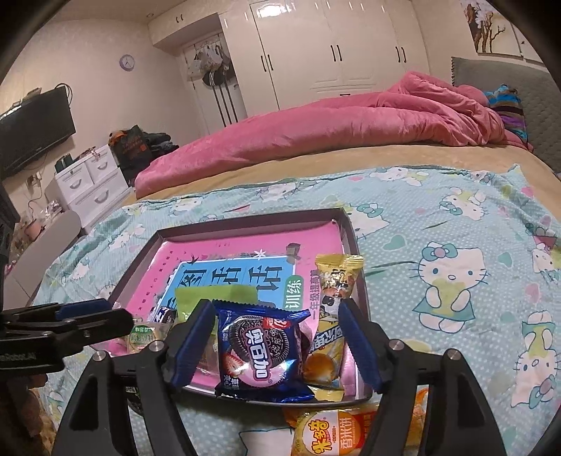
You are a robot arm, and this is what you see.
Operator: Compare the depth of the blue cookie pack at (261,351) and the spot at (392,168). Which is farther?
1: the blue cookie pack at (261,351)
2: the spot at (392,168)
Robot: 2
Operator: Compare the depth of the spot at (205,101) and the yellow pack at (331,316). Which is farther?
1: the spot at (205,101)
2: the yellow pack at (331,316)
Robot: 1
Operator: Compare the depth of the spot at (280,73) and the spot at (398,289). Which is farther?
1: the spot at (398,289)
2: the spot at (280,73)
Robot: 2
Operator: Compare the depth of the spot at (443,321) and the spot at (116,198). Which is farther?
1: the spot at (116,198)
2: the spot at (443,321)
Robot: 1
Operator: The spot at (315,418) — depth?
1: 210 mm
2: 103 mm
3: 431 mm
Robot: 2
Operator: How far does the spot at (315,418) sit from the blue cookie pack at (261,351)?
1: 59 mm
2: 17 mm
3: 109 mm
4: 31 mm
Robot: 1
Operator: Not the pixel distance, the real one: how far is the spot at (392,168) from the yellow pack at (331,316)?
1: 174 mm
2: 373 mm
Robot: 2
